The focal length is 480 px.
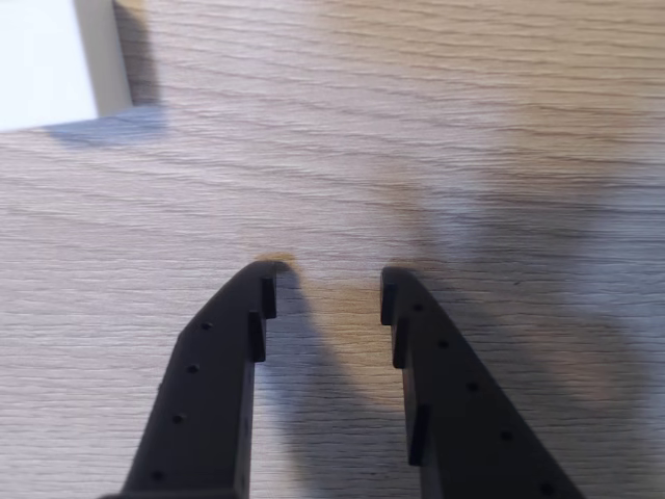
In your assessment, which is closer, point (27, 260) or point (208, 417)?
point (208, 417)

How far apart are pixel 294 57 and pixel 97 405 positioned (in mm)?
127

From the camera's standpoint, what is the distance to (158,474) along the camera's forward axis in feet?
0.200

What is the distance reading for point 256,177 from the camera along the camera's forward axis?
121 millimetres

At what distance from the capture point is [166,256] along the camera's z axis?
0.126m

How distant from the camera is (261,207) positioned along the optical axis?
0.405ft

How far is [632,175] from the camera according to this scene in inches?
4.88

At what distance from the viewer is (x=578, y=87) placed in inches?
4.58

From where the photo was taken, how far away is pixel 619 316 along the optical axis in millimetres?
139

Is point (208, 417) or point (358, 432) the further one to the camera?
point (358, 432)

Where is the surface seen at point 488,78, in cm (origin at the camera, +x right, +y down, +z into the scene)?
(4.4, -4.2, 11.5)

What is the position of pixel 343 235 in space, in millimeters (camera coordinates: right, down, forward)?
(5, 0, 127)

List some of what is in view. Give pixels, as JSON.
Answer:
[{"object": "white block", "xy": [47, 61]}]

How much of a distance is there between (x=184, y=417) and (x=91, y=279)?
0.072 m

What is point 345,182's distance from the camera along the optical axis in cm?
12.2

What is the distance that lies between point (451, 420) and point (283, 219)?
0.071m

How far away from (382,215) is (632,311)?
10.1 centimetres
